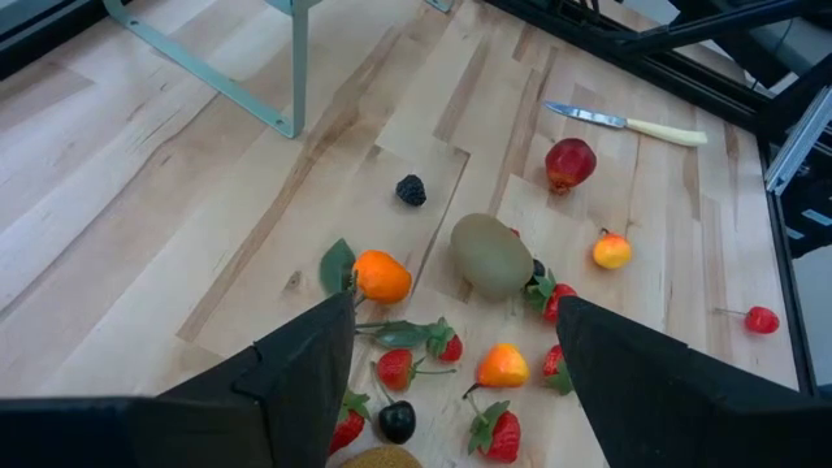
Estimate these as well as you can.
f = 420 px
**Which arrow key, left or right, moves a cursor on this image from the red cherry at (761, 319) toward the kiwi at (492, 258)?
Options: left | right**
left

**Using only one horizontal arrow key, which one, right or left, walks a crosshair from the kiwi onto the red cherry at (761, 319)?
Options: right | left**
right

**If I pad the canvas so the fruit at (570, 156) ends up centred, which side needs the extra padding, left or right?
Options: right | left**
right

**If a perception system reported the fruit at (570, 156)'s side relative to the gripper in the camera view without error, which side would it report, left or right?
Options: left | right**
right

